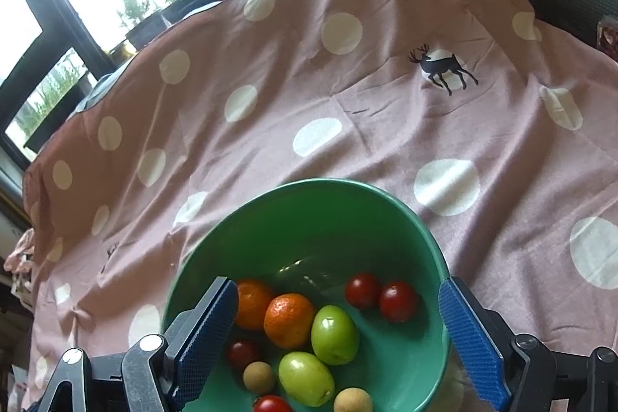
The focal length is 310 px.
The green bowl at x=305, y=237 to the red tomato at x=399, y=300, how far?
Roughly 9.5 cm.

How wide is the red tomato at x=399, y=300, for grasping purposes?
Roughly 2.8 cm.

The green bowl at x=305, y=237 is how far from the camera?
Roughly 25.5 cm.

